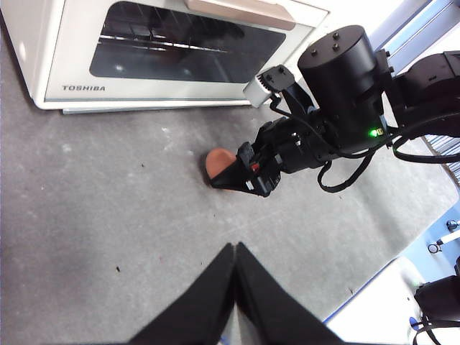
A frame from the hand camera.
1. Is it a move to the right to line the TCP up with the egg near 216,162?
No.
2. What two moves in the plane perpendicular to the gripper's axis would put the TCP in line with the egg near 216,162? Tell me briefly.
It's 2.5 cm to the left and 6.0 cm down.
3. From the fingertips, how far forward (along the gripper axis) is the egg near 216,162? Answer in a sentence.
Projected onto the approach axis, the distance from the fingertips to the egg near 216,162 comes to 28.1 cm.
